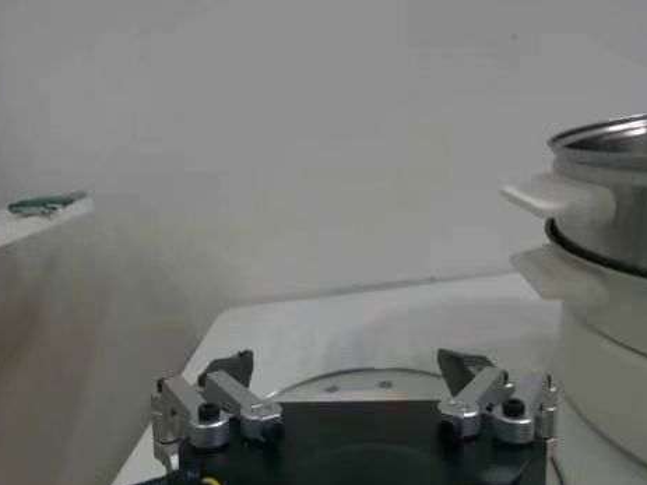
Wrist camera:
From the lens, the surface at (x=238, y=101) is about 0.632 meters away.
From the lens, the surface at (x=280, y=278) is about 0.697 meters away.
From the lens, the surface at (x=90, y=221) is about 0.690 meters away.
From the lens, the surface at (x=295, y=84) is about 0.621 meters away.
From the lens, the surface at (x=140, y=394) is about 0.765 meters away.
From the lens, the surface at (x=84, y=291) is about 0.721 meters away.
